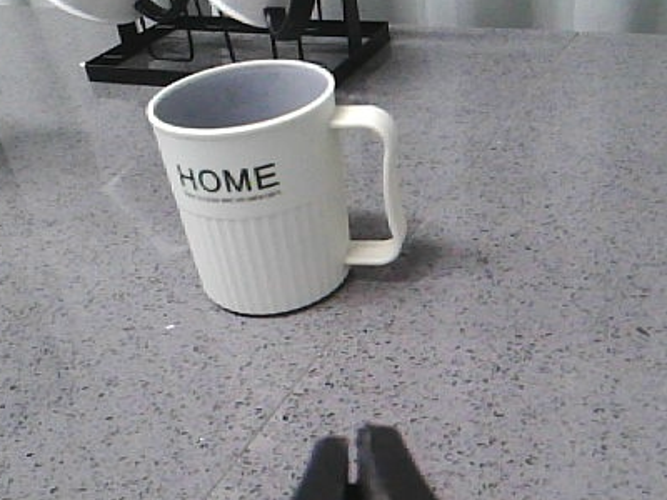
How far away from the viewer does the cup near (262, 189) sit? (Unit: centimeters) 33.8 cm from the camera.
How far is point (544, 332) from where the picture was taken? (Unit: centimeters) It's about 33.9 cm away.
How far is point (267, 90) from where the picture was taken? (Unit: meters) Close to 0.386 m.
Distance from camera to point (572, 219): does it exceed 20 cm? Yep
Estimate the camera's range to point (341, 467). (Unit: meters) It's 0.102 m away.
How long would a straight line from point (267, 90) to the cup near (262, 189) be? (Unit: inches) Best guess: 2.7 in.
